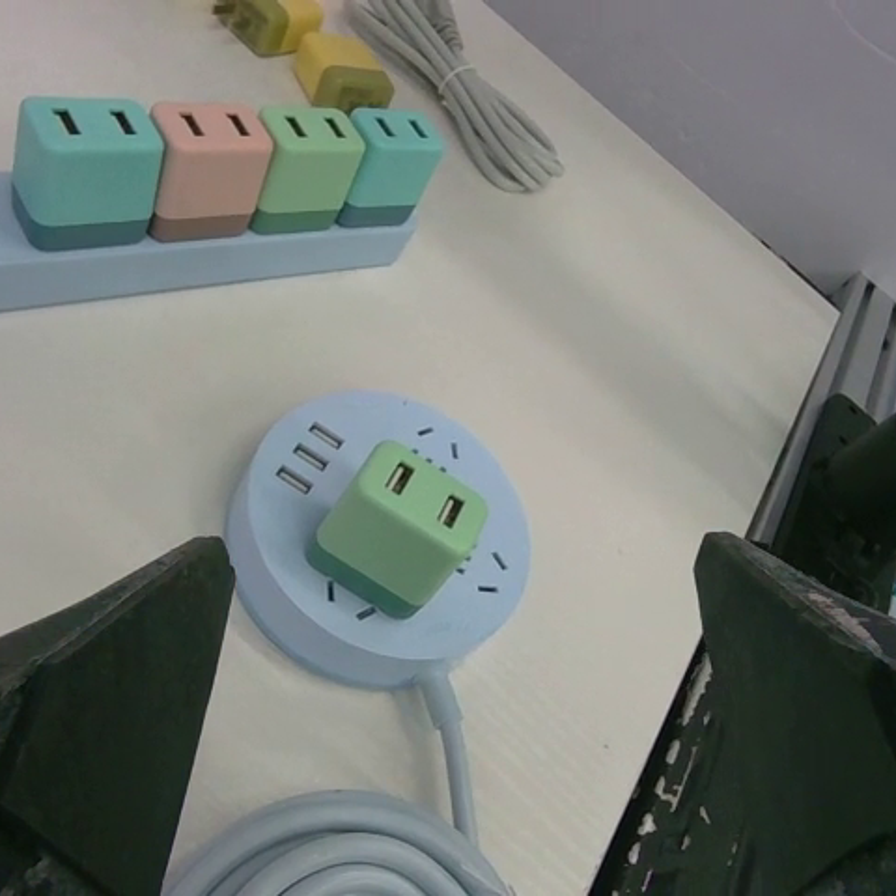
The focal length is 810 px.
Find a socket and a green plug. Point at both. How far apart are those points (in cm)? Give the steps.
Socket: at (364, 648), depth ≈ 25.3 cm
Green plug: at (398, 532), depth ≈ 23.2 cm
Difference in the image plane ≈ 4.1 cm
Depth difference = 25.3 - 23.2 = 2.1 cm
Straight-line distance = sqrt(difference in the image plane^2 + depth difference^2) = sqrt(4.1^2 + 2.1^2) = 4.6 cm
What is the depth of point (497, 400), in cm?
38.6
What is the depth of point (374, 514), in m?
0.230
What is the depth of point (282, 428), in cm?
28.3
